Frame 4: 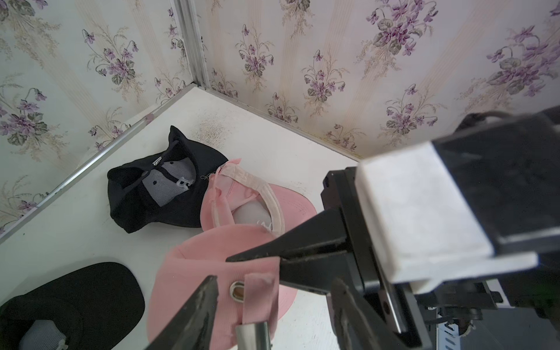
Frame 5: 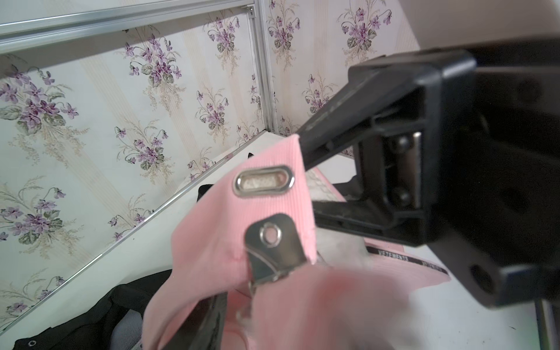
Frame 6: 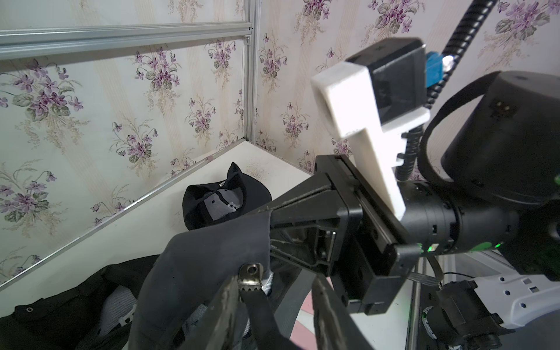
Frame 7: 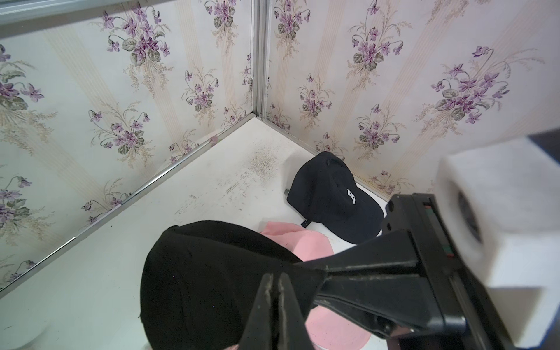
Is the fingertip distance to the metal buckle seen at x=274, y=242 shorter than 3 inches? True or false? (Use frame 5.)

True.

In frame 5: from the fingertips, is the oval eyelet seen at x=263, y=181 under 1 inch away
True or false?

False.

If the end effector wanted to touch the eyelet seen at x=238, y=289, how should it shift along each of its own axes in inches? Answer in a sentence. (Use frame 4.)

Getting the fingertips onto the eyelet seen at x=238, y=289 requires moving 0.9 inches left, 0.8 inches down and 0.4 inches forward.

